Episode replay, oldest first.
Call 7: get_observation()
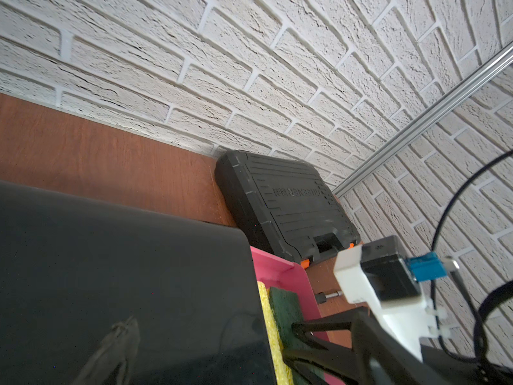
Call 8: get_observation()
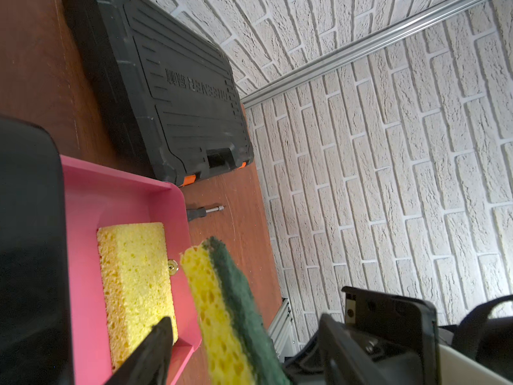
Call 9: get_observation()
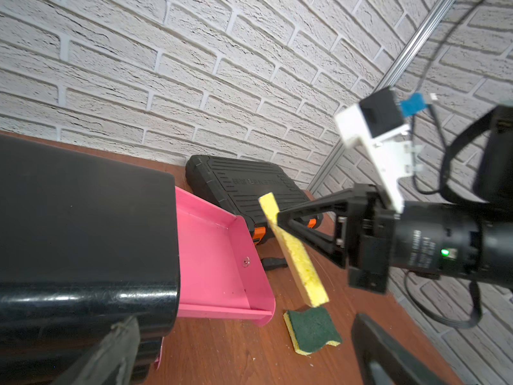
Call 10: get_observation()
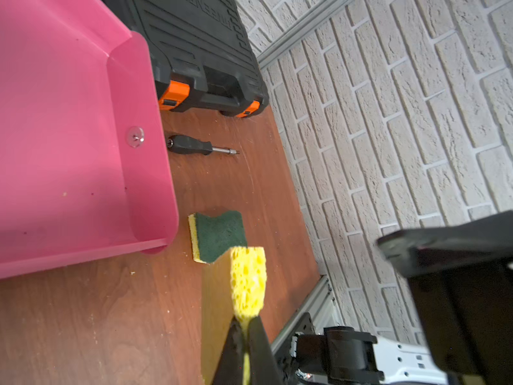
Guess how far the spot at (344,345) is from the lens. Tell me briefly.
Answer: It's roughly 35.4 cm from the lens.
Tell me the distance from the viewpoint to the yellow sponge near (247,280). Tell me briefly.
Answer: 9.5 cm or so.
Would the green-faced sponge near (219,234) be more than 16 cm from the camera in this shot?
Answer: yes
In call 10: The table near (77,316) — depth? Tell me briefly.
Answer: Close to 18.7 cm.
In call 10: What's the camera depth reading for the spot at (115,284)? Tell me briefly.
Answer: I'd estimate 21.9 cm.
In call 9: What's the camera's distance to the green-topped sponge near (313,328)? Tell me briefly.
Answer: That's 40.5 cm.
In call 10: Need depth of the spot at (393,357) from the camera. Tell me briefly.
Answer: Depth: 34.2 cm.
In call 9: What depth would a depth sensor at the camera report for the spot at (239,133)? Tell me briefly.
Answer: That's 70.7 cm.
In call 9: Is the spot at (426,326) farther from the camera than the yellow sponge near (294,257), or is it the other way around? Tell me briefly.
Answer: Looks like the spot at (426,326).
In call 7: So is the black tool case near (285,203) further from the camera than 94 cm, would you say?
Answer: no
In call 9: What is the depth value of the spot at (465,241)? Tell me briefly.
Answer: Estimated at 17.7 cm.
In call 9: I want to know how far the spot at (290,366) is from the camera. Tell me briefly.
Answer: Looks like 35.5 cm.
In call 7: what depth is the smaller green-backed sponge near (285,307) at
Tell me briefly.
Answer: Maybe 25.8 cm.
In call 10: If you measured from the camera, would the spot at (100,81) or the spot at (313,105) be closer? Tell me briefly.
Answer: The spot at (100,81) is closest.
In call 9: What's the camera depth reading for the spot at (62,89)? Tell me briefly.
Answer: Approximately 46.1 cm.
